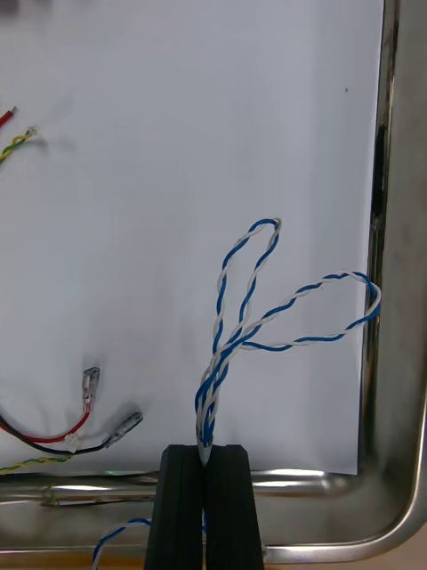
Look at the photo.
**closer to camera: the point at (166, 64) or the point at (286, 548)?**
the point at (166, 64)

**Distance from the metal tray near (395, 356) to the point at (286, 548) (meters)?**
0.096 m

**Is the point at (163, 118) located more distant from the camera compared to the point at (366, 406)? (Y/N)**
N

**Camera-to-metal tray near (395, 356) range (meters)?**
0.146 m

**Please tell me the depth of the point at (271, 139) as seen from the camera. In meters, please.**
0.138 m

